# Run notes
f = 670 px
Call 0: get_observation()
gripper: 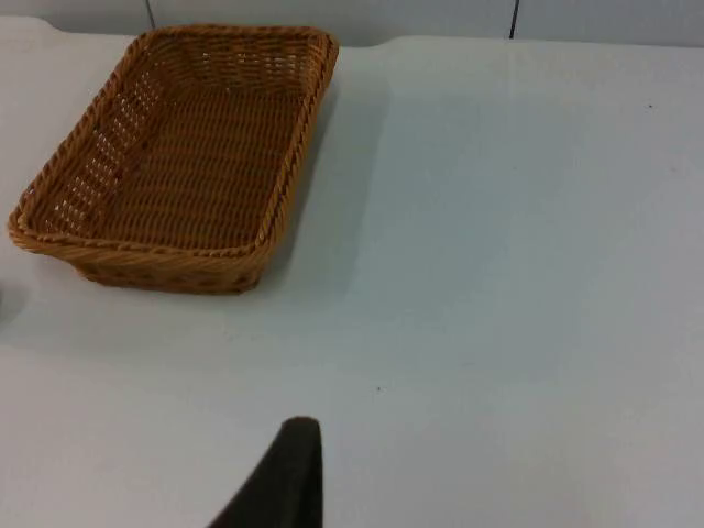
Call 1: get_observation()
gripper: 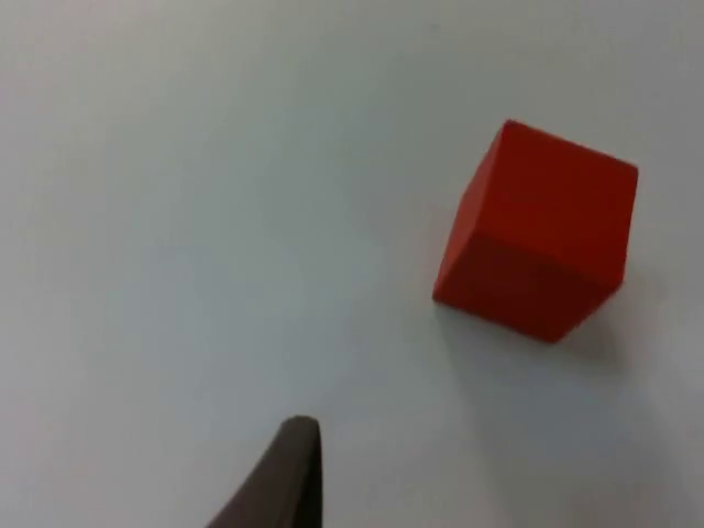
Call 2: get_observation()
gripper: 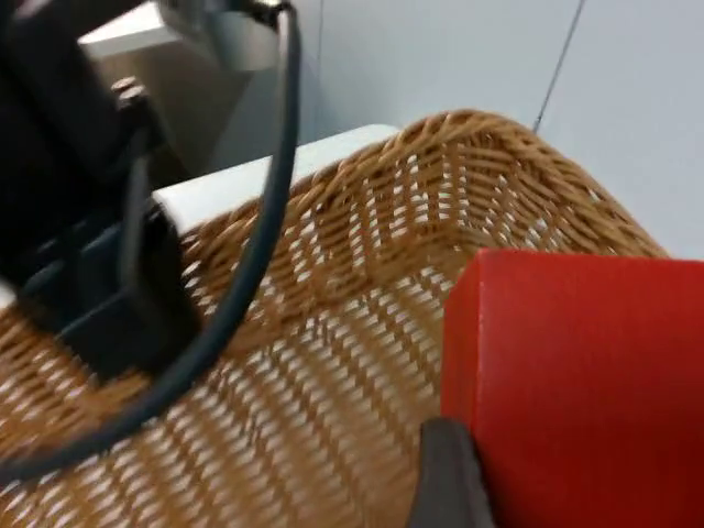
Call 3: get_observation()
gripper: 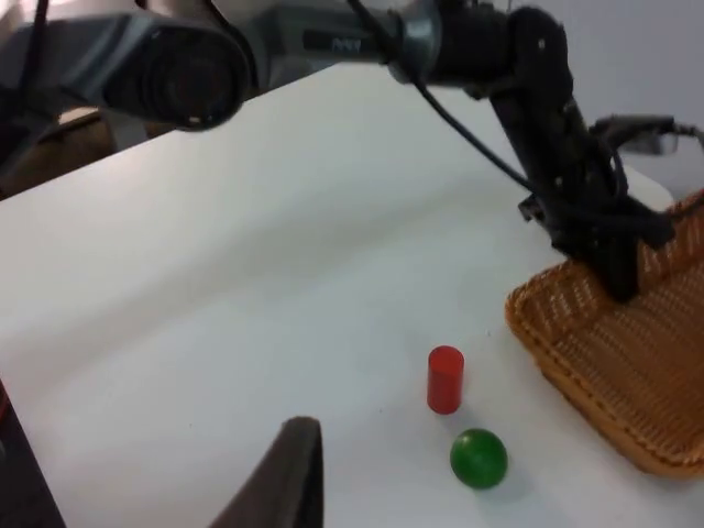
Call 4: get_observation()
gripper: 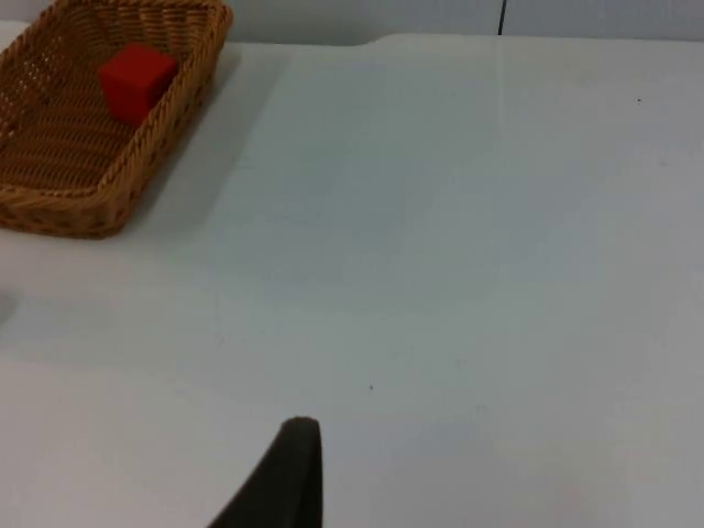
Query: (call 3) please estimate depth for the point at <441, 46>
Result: About 463 mm
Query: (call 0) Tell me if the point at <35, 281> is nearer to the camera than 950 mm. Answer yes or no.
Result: Yes
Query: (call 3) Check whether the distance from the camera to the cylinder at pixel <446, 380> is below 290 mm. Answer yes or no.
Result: No
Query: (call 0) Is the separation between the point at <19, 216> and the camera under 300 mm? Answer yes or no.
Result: No
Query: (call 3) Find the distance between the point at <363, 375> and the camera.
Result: About 606 mm
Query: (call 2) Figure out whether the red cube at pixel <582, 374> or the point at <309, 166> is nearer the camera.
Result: The red cube at pixel <582, 374>
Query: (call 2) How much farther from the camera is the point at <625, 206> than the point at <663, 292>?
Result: About 489 mm
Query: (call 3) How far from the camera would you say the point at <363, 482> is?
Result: About 535 mm
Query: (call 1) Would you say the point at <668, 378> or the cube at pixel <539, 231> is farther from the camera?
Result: The point at <668, 378>
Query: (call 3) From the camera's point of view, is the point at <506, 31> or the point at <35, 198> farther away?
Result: The point at <35, 198>
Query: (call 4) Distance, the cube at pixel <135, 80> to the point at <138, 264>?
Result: About 173 mm
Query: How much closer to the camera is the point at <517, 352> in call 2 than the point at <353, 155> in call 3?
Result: 731 mm
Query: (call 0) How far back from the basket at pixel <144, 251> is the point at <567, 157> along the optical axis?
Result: About 146 mm
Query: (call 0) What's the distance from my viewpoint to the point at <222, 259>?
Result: About 442 mm
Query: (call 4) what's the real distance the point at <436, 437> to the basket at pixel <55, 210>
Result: About 319 mm
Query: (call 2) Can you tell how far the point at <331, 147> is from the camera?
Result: About 788 mm
